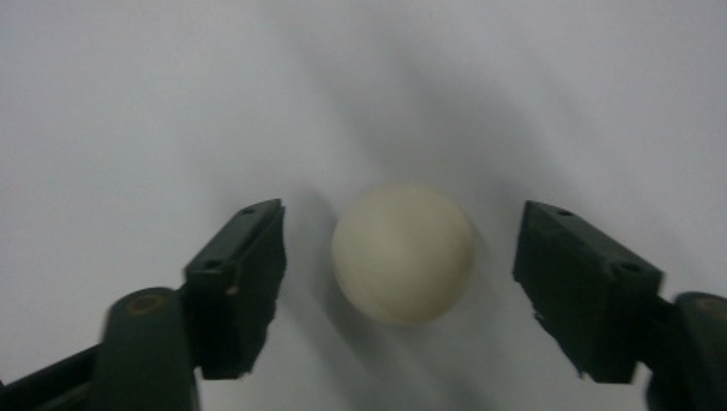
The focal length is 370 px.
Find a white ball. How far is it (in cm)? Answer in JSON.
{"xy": [403, 256], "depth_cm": 9.6}
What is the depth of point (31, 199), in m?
0.12
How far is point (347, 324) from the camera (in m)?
0.13
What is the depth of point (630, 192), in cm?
14.0
